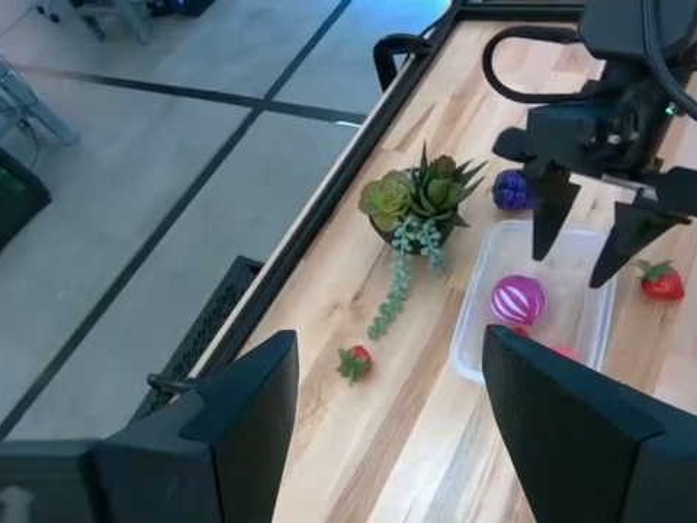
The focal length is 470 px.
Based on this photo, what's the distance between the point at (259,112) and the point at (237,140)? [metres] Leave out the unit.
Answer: 0.19
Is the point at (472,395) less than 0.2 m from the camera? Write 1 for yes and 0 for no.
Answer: 0
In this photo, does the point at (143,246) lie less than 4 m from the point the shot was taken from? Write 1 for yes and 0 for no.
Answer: 1
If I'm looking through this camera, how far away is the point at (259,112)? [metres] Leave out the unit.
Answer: 2.27
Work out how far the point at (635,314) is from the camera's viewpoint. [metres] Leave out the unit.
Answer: 0.45
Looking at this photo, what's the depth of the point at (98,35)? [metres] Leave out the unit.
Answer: 3.42
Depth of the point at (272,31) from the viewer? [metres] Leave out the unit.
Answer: 2.67
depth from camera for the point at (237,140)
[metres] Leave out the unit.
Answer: 2.20
